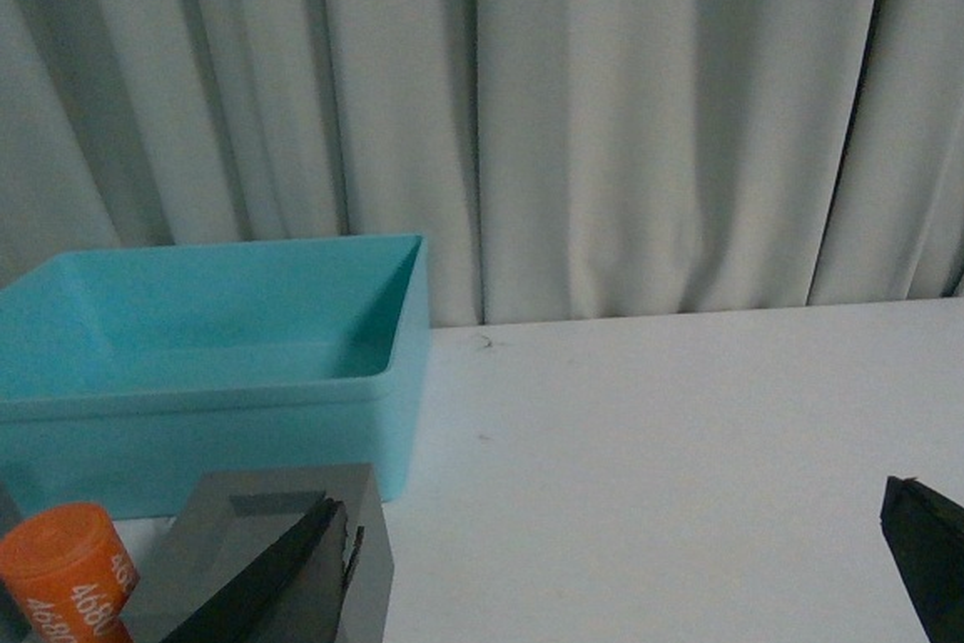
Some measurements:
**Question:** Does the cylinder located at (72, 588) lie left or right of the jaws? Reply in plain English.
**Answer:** Relative to the end effector, the cylinder located at (72, 588) falls on the left.

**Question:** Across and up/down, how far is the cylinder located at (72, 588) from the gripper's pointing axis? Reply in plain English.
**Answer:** The sideways and vertical offset from the gripper's axis to the cylinder located at (72, 588) is 22.4 centimetres to the left and 17.8 centimetres down.

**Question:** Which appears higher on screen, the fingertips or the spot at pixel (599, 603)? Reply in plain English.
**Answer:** The fingertips are higher in the photo.

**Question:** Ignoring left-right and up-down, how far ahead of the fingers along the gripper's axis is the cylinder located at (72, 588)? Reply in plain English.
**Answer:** The fingertips would draw level with the cylinder located at (72, 588) after a forward move of 13.5 centimetres.

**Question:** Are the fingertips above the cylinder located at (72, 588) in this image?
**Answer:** Yes.

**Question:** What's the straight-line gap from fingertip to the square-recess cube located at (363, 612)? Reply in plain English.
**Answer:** The separation between the fingertips and the square-recess cube located at (363, 612) measures 25.9 centimetres.

